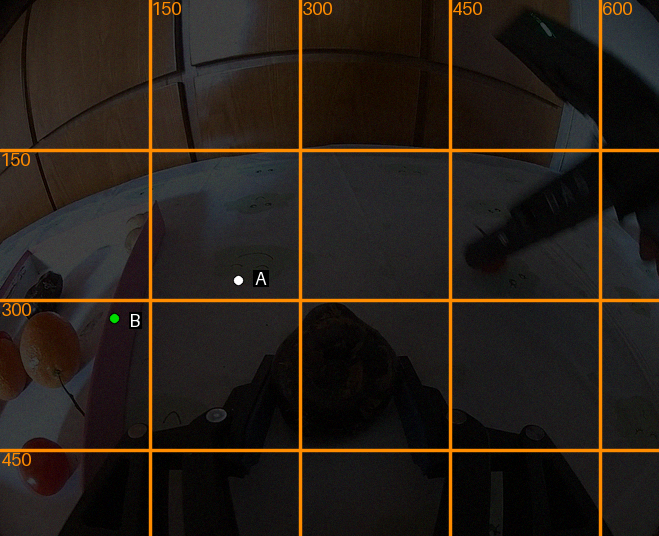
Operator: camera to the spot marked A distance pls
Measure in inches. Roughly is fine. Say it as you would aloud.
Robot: seven inches
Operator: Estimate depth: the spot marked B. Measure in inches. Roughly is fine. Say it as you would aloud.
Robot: four inches
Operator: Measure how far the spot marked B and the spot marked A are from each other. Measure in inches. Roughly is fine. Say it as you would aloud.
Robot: three inches
